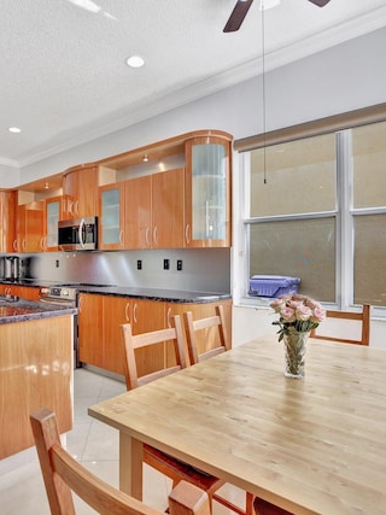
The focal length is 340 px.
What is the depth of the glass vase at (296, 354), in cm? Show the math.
Endpoints: (296, 331), (290, 377)
Actual size ≈ 19.4 cm
Size in the image = √((296 − 290)² + (377 − 331)²) = 46 px
Distance from the camera = focal length × actual size ÷ size in the image = 340 × 19.4 ÷ 46 = 143.4 cm
